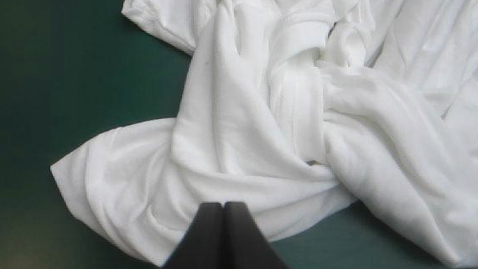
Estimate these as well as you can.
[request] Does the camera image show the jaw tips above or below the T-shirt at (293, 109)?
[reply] below
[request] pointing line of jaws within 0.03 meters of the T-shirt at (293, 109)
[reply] nope
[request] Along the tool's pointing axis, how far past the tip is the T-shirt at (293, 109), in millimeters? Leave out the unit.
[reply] 124
